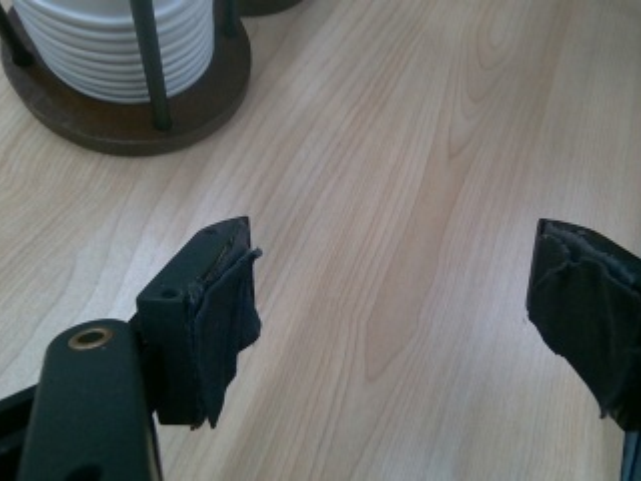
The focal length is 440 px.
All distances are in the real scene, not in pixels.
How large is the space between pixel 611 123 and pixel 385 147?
16.6 centimetres

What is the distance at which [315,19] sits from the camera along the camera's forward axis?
0.25m

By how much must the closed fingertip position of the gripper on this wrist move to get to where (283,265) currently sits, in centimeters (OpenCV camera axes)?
(-3.4, 0.5, 8.2)

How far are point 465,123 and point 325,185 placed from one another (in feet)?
0.32

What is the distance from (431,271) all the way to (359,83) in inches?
4.45

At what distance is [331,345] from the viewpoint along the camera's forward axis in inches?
7.29

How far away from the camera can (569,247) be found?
0.09m

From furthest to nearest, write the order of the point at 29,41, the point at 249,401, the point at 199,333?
the point at 29,41 > the point at 249,401 > the point at 199,333

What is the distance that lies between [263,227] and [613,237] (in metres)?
0.20

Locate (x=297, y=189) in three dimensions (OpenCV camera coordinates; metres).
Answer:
(-0.011, -0.024, 0.209)

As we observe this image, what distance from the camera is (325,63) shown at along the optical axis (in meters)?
0.24

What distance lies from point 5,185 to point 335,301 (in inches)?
5.70

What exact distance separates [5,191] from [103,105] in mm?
53

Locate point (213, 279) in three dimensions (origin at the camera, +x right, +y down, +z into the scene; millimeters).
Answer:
(-19, 7, 78)

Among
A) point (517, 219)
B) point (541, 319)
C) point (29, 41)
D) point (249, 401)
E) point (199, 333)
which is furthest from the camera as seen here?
point (517, 219)

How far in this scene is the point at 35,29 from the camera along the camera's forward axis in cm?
16.7

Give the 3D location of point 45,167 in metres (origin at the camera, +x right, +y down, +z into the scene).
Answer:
(-0.116, -0.031, 0.190)

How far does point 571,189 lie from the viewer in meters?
0.24

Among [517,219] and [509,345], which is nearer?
[509,345]

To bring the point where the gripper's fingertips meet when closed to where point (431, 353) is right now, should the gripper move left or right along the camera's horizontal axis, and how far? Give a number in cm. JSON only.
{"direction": "right", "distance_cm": 3.3}

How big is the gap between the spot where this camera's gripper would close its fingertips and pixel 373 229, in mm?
99

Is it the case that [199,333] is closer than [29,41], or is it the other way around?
[199,333]

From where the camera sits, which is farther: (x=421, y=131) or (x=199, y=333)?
(x=421, y=131)

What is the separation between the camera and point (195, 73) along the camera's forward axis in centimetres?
20.1

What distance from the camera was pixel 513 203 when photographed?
0.23m

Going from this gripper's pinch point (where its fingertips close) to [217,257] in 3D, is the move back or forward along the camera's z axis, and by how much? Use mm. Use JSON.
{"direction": "back", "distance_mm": 29}

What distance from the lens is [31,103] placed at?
189mm
